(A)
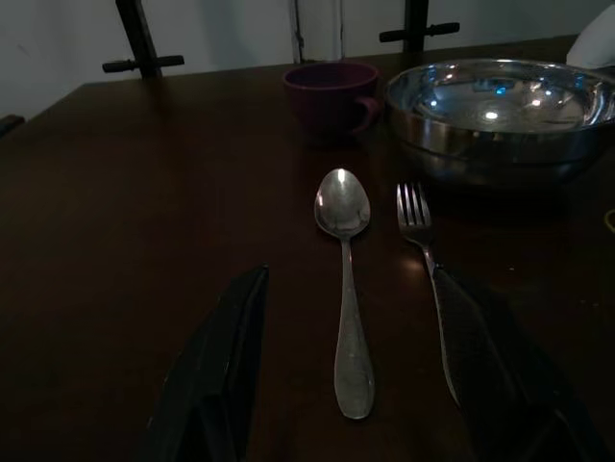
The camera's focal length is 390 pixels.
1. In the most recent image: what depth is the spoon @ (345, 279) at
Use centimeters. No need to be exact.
Close to 25 cm.
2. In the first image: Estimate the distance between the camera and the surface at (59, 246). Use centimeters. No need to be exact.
I'd say 30 cm.
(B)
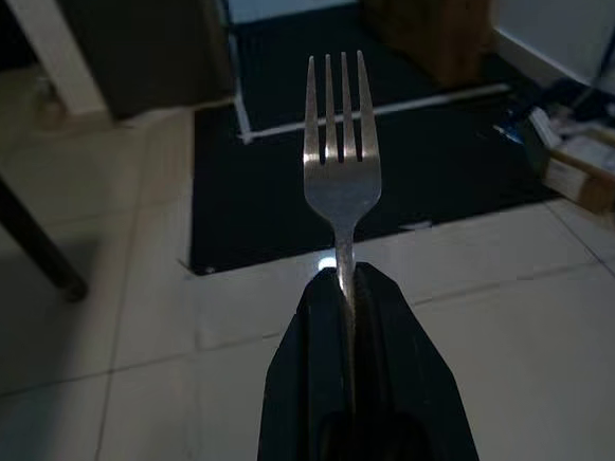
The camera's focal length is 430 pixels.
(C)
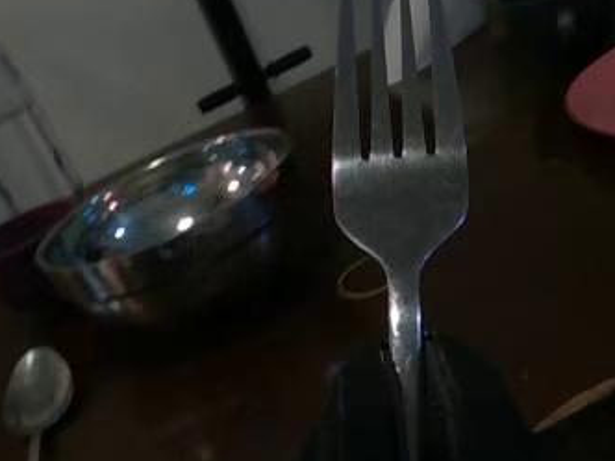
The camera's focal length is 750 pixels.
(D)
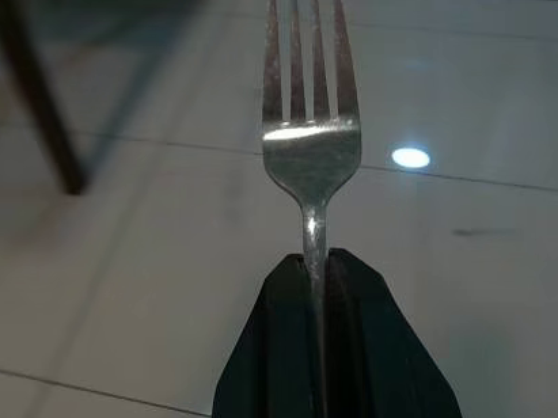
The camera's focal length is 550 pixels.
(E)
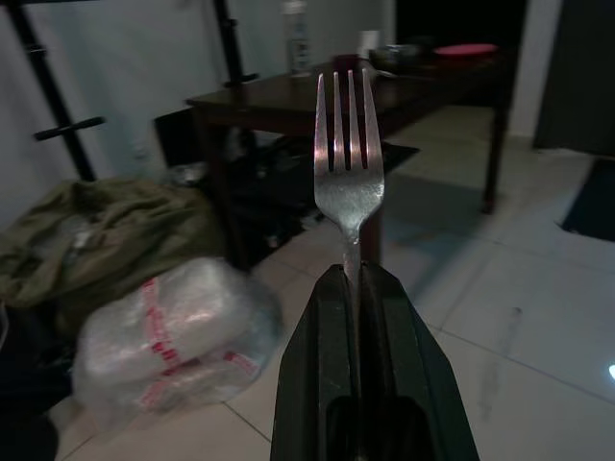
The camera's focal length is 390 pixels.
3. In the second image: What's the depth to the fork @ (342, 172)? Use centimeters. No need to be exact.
About 13 cm.
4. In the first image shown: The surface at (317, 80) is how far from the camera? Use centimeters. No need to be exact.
44 cm from the camera.
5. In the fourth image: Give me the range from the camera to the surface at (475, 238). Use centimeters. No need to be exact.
Around 104 cm.
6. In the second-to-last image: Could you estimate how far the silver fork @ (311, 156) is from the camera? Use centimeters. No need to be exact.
The silver fork @ (311, 156) sits about 12 cm away.
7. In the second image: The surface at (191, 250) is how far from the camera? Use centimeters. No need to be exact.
Its depth is about 116 cm.
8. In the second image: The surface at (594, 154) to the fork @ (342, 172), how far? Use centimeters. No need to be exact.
roughly 118 cm
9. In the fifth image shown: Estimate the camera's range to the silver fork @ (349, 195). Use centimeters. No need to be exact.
Looks like 12 cm.
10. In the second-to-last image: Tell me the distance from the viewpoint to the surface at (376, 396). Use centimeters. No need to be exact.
Around 7 cm.
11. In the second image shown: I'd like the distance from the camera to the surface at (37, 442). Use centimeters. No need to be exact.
About 85 cm.
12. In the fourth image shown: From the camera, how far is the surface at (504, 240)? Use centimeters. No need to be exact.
Maybe 104 cm.
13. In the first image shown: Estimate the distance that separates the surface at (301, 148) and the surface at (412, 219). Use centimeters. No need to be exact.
My estimate is 17 cm.
